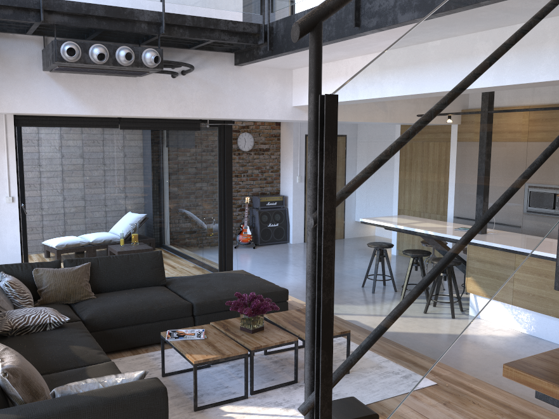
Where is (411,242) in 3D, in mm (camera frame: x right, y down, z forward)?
(267, 68, 1147)

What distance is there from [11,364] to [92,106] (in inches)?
145

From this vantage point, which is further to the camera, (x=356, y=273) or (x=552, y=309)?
(x=552, y=309)

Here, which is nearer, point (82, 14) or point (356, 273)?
point (356, 273)

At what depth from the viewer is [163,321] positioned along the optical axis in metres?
4.89

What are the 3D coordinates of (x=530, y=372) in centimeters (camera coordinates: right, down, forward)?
(53, 35, 120)

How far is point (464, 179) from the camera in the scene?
3.96 ft

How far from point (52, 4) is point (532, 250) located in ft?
15.5

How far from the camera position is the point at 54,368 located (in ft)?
11.6

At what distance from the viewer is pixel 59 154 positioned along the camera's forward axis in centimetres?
675

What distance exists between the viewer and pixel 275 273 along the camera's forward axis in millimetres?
8506

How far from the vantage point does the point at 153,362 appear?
452 cm

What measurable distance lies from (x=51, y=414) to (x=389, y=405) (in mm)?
1878

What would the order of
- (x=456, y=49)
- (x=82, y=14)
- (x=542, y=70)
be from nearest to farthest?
1. (x=456, y=49)
2. (x=542, y=70)
3. (x=82, y=14)

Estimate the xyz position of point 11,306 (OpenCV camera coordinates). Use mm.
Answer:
(-2129, 767, 4397)

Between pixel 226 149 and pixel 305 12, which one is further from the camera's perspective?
pixel 226 149

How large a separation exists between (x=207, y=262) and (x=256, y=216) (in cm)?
347

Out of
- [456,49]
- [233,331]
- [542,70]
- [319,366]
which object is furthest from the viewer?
[233,331]

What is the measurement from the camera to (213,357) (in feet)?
12.2

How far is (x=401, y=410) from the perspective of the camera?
3.78m

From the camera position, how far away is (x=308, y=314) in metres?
1.08

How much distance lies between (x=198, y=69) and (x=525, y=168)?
5.47 metres

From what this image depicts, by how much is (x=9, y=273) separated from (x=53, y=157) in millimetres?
2240
